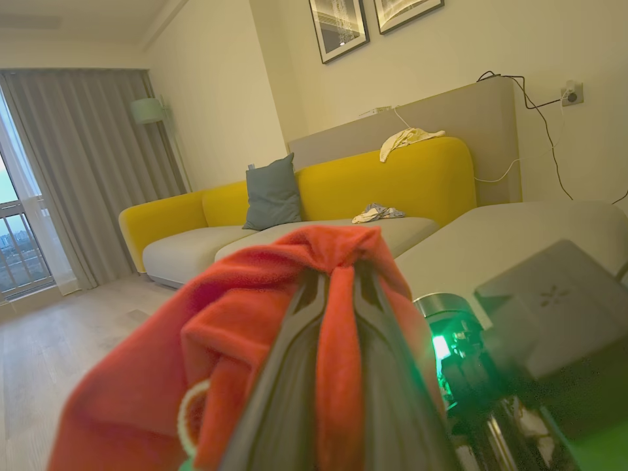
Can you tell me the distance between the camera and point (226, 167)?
319.6 centimetres

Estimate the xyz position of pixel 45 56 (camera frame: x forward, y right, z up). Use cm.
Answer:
(295.2, -241.3, 160.8)

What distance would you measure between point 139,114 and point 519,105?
355.9 cm

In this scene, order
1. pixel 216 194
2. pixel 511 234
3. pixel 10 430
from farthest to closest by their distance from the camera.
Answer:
pixel 216 194
pixel 10 430
pixel 511 234

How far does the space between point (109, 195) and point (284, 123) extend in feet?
7.141

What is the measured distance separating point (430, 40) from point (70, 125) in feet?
11.124

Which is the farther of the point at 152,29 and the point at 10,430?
the point at 152,29

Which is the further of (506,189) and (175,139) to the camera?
(175,139)

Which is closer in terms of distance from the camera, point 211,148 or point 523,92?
point 523,92

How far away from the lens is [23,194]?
10.274 ft

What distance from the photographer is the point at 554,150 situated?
142.3 centimetres

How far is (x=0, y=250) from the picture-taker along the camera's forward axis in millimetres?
3048

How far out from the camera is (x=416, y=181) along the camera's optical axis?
1.453 m

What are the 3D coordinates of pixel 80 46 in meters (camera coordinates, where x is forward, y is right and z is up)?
(3.124, -2.228, 1.805)

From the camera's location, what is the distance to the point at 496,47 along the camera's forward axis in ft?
4.915

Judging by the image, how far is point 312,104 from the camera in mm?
2537

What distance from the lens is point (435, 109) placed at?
5.130 feet

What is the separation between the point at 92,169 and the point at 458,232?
12.072ft

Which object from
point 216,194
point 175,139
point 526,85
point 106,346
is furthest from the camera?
point 175,139

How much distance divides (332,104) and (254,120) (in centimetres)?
67.9

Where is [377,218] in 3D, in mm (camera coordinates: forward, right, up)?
(1422, 281, 76)

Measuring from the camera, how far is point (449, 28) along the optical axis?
5.374 feet

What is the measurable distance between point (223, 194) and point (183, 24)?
1.689 metres
